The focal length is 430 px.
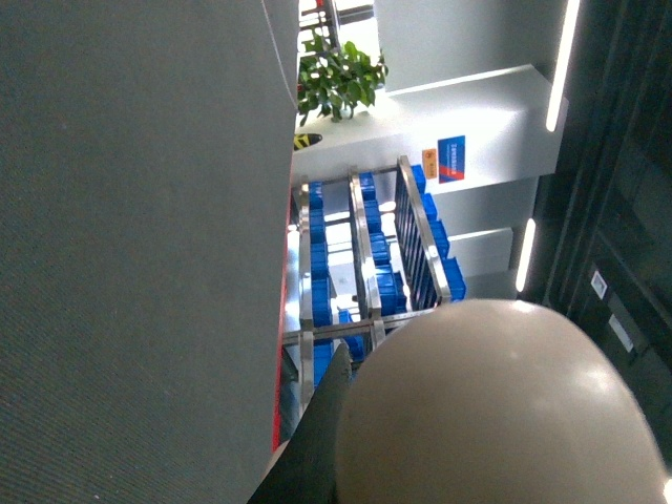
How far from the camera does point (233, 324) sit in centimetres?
47.1

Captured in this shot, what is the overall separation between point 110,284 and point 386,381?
25.8cm

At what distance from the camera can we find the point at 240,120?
665mm

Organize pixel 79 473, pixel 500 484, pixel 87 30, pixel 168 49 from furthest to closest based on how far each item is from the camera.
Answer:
pixel 168 49
pixel 87 30
pixel 79 473
pixel 500 484

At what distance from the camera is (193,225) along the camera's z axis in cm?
41.8

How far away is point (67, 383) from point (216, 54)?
52.6 centimetres

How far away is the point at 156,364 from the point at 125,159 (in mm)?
157

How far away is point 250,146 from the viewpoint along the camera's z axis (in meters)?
0.694

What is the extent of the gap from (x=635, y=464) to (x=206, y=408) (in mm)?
363

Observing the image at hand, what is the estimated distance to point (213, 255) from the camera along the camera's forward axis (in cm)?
45.4

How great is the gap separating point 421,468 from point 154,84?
42.6cm

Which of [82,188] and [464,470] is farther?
[82,188]

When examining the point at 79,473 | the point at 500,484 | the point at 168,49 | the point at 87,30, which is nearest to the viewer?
the point at 500,484

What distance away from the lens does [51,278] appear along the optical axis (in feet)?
0.753

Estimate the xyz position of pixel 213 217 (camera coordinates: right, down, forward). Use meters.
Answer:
(-0.149, -0.048, 0.475)

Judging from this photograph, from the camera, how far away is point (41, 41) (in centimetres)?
25.8

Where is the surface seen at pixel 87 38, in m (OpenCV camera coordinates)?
(-0.186, -0.161, 0.302)

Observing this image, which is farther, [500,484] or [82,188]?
[82,188]

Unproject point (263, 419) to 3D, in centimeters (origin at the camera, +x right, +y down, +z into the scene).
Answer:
(-10.0, 19.0, 50.4)

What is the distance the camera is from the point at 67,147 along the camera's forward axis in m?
0.261

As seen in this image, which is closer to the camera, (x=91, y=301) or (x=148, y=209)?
(x=91, y=301)

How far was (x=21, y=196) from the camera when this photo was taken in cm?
22.1
